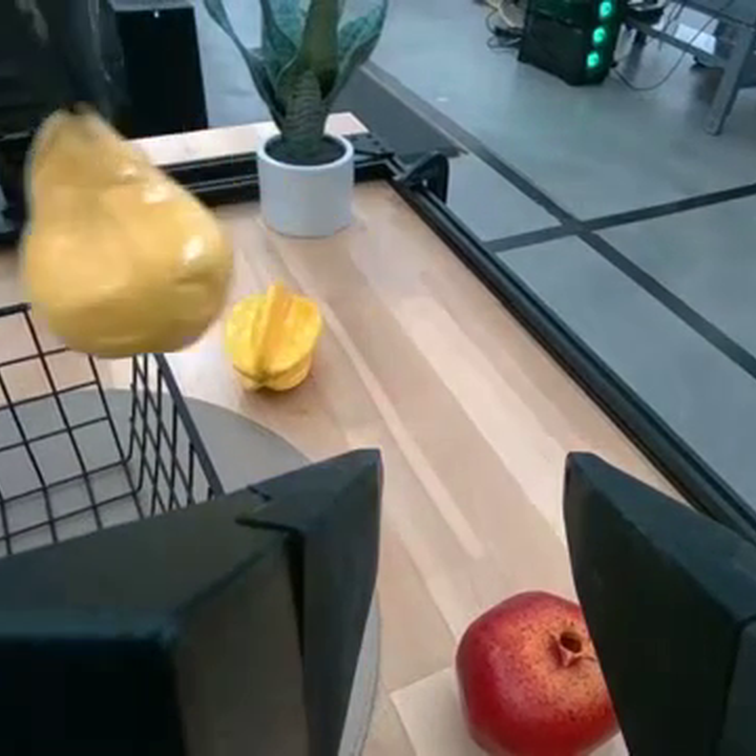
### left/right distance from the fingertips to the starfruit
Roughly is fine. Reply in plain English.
Around 4 inches left.

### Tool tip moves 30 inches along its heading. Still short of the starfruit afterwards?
no

